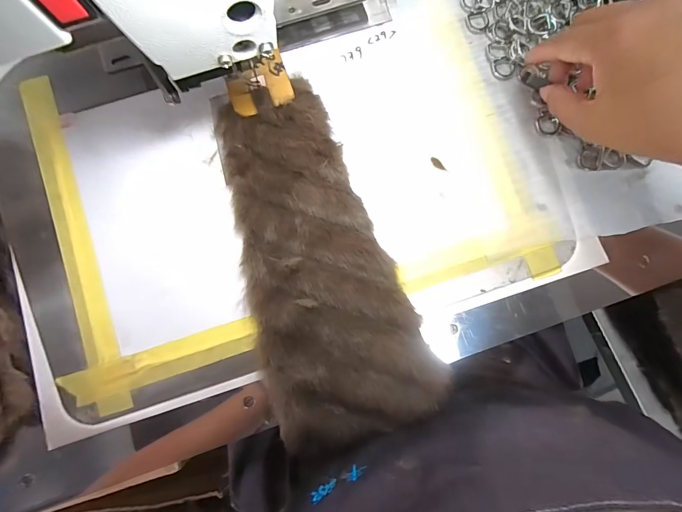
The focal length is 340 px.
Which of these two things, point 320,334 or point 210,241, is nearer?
point 320,334

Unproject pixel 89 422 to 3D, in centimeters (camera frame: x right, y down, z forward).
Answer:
(-17.7, 11.7, 24.3)

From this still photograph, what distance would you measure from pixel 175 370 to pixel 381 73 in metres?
0.285

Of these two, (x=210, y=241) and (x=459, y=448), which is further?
(x=210, y=241)

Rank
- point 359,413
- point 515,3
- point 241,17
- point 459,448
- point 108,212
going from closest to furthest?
1. point 241,17
2. point 459,448
3. point 359,413
4. point 108,212
5. point 515,3

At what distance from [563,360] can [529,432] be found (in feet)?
0.973

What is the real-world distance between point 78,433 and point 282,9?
1.147ft

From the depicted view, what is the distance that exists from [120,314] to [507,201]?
30.8 cm

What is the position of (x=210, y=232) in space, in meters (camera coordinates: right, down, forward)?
(-0.101, -0.018, 0.268)

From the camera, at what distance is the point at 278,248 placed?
254 mm

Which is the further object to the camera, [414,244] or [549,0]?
[549,0]

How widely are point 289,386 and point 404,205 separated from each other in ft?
0.515

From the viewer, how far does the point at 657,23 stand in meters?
0.185

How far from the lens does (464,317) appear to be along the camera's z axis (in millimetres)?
261

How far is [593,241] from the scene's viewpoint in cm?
27.0

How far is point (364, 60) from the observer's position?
0.954 ft

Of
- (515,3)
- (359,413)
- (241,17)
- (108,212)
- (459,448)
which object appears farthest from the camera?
(515,3)

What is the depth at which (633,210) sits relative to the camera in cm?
27.5

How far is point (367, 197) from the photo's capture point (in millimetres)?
269

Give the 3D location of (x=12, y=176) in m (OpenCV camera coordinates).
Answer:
(-0.257, -0.062, 0.269)

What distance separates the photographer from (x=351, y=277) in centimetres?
25.0

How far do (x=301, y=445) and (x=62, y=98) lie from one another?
1.071 feet

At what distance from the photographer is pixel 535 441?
0.605 ft
